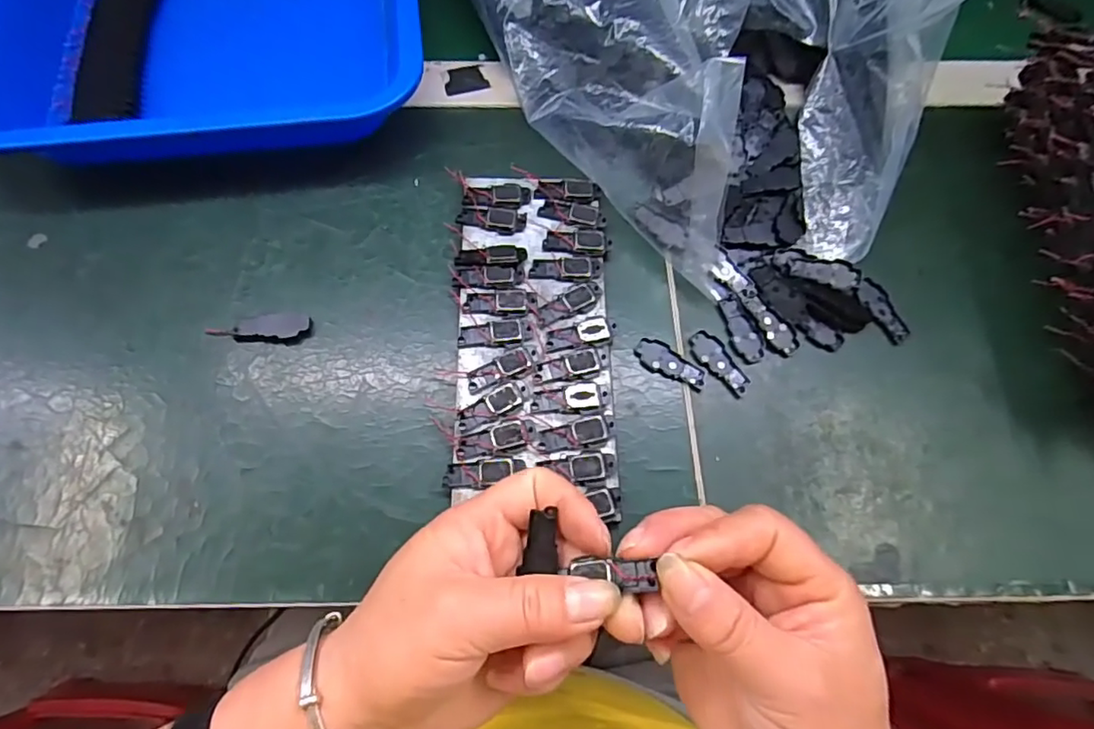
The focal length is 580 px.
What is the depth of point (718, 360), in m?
0.30
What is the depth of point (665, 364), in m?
0.30
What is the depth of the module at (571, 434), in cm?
28.2
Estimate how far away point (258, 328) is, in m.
0.30
